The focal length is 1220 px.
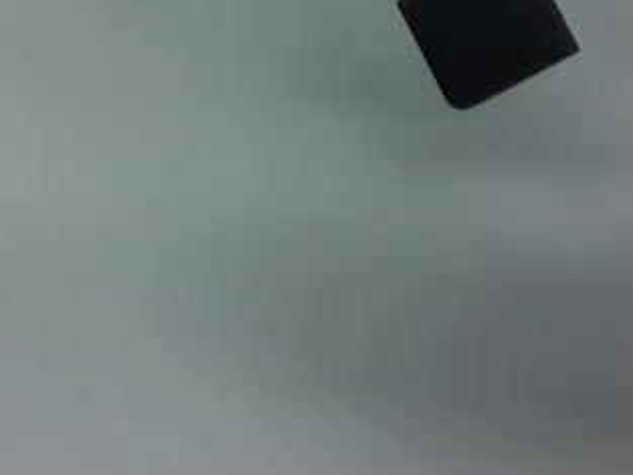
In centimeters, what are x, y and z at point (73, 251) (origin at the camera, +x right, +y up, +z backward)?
(-4.8, -0.3, -24.1)

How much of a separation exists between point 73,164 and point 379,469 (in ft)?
0.29

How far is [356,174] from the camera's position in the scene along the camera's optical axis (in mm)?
261

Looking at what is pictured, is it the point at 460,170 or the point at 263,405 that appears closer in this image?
the point at 263,405

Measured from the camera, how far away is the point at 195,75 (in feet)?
0.90

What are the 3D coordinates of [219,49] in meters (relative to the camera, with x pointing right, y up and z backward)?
(-0.022, 0.043, -0.279)

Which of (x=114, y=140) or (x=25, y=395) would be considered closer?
(x=25, y=395)

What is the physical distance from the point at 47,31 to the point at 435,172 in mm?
94

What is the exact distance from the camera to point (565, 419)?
0.761 feet

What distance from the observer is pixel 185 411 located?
8.81 inches

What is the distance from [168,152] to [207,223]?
0.067 ft

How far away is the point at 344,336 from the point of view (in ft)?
0.78

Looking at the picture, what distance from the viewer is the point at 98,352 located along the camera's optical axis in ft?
0.75

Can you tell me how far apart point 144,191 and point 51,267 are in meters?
0.03

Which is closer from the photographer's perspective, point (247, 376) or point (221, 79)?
point (247, 376)

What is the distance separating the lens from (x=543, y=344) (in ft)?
0.79

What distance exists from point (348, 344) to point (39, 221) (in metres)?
0.07

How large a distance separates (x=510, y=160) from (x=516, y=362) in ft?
0.17

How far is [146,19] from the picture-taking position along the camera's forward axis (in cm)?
28.2

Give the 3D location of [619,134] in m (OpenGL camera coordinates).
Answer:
(0.067, 0.023, -0.276)

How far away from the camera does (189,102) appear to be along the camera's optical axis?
0.880ft
